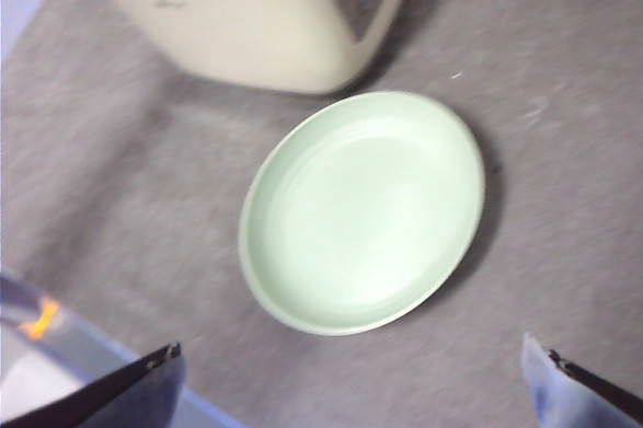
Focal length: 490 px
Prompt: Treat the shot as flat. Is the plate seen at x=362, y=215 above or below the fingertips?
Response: The plate seen at x=362, y=215 appears above the fingertips in the shot.

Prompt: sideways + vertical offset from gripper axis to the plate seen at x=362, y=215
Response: Move the gripper 3 mm right and 35 mm down.

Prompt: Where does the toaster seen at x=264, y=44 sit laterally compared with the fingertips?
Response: 74 mm left, approximately.

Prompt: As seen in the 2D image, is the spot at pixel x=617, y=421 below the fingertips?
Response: Yes.

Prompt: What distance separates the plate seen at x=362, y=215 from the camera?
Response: Looks like 393 mm.

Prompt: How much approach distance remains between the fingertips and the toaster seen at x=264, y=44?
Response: 312 mm or so.

